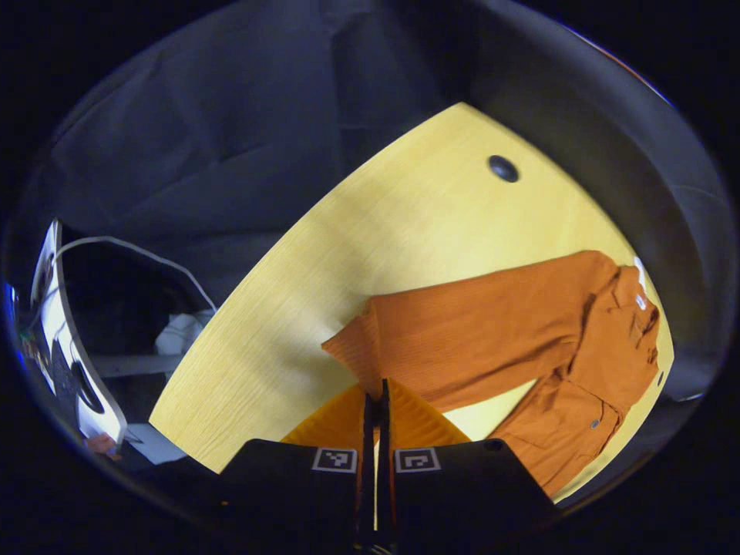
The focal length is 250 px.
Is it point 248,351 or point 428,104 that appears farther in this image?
point 428,104

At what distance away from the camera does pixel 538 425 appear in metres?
0.192

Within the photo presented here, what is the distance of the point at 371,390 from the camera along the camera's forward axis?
0.124 metres

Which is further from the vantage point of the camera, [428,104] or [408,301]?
[428,104]

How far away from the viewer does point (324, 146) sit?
17.74 inches

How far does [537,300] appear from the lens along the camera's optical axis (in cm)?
23.1

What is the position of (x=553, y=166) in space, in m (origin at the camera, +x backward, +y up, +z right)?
(-0.305, 0.229, 0.323)

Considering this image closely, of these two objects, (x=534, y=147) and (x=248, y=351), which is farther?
(x=534, y=147)

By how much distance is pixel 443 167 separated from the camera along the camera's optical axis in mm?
280

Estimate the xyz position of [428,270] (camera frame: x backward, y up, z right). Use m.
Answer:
(-0.237, 0.008, 0.058)

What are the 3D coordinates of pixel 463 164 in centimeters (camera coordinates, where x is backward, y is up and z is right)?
(-28.5, 17.5, 12.4)

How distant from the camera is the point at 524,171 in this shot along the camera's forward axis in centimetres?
29.4

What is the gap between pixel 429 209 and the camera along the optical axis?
0.848 feet

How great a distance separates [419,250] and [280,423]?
0.791ft

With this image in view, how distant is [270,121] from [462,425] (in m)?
0.590

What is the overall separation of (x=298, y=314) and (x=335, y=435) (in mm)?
150

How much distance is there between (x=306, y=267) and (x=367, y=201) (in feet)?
0.341

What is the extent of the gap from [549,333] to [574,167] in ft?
1.056

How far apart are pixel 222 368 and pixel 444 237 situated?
0.900 ft

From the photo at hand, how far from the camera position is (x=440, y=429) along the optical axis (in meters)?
0.082

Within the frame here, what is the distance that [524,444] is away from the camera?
184 mm
